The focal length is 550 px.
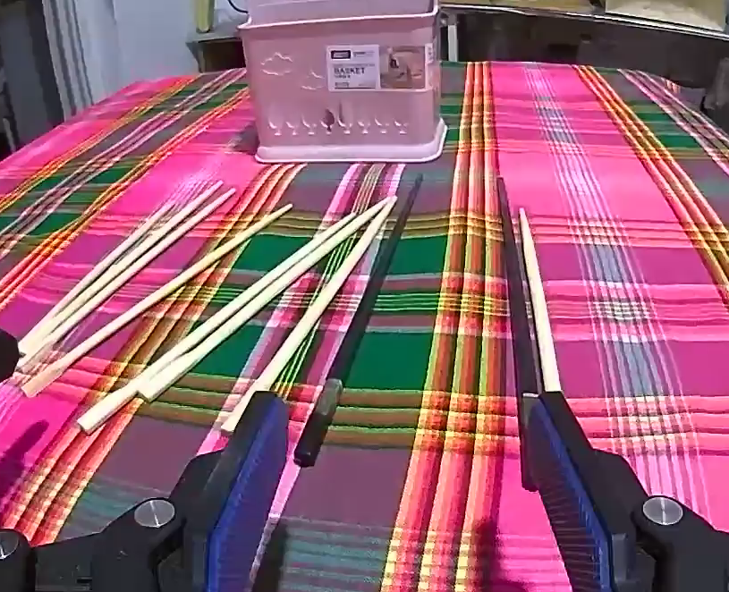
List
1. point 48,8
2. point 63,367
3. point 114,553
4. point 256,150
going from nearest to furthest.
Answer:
point 114,553 → point 63,367 → point 256,150 → point 48,8

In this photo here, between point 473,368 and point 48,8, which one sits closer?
point 473,368

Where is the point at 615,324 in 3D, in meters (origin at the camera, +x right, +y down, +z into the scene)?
(0.111, 0.013, 0.226)

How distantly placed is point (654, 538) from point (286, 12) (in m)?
0.430

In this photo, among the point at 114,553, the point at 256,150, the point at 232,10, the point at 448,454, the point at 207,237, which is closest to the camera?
the point at 114,553

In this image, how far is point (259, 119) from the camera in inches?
16.10

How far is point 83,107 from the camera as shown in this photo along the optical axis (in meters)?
1.274

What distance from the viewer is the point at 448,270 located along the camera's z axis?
0.271m

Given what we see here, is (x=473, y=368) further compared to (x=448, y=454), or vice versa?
(x=473, y=368)

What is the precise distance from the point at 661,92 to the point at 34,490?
666mm

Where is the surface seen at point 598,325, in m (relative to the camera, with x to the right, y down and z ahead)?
(0.102, 0.014, 0.226)

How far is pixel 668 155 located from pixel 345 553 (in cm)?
38.0

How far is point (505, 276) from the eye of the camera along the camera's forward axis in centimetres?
26.3

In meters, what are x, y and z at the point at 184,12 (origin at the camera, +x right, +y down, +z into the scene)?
(-0.520, -0.784, 1.344)

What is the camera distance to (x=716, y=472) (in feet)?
0.506

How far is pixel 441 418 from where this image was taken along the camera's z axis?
19.5 centimetres

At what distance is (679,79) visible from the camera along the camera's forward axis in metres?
1.367

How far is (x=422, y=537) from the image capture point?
156mm

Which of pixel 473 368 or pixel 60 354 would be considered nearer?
pixel 473 368

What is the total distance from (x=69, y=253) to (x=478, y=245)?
25.8 cm

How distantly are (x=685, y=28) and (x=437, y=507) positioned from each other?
1.279 metres

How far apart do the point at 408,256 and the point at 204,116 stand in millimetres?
375

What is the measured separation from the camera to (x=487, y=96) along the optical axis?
54.4 cm
